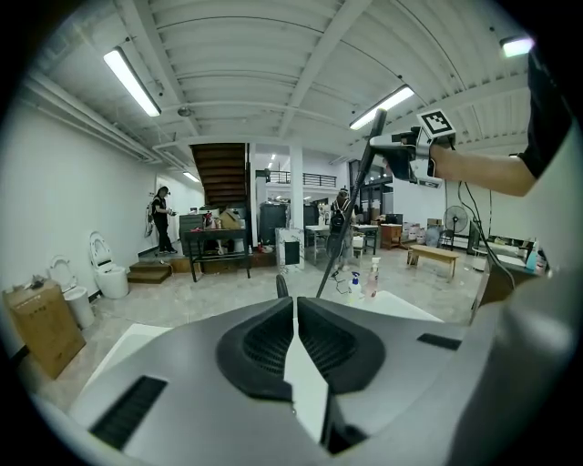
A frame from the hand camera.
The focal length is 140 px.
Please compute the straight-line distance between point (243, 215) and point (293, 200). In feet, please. 4.6 ft.
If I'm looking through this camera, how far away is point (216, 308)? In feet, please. 4.5 ft.
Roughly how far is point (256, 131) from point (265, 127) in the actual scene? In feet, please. 0.7 ft.
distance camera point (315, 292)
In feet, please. 5.8 ft.
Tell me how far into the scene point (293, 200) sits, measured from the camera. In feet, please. 8.9 ft.
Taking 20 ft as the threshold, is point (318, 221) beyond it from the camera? No.
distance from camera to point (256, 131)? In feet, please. 7.5 ft.
